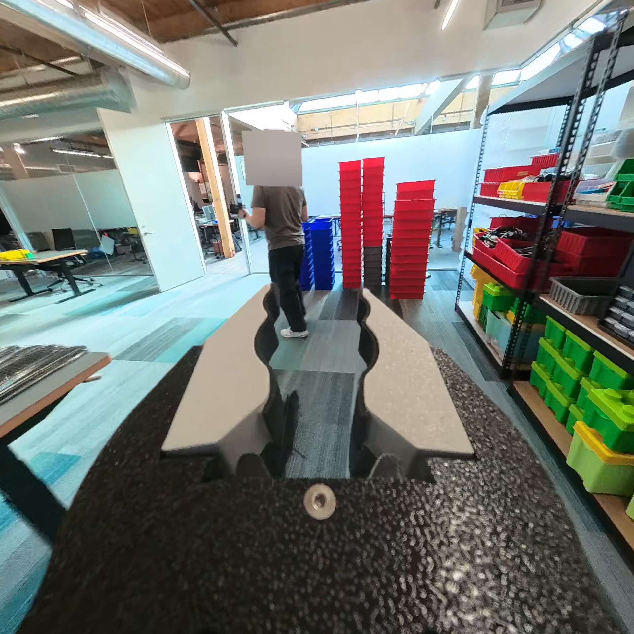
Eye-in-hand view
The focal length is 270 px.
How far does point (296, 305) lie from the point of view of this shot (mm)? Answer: 2445
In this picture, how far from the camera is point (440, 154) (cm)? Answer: 358.0
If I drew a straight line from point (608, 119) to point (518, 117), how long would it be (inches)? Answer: 35.8
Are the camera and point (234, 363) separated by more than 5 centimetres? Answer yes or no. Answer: Yes.
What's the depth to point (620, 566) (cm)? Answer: 96.9
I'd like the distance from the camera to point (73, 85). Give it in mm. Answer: 3269
